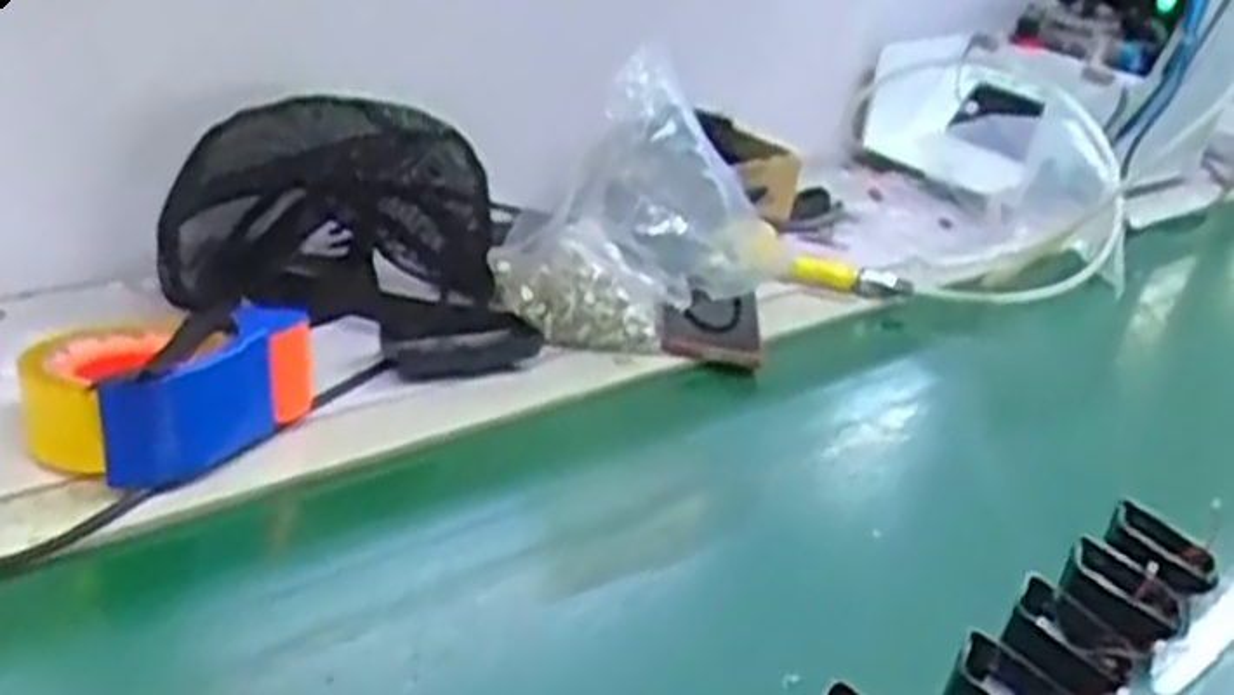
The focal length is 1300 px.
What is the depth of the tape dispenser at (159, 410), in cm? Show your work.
Edge pixels: (23, 423), (312, 377)
Physical size ≈ 16.6 cm
Size in the image = √((312 − 23)² + (423 − 377)²) = 293 px
Depth = focal length × physical size ÷ size in the image = 1300 × 16.6 ÷ 293 = 73.7 cm
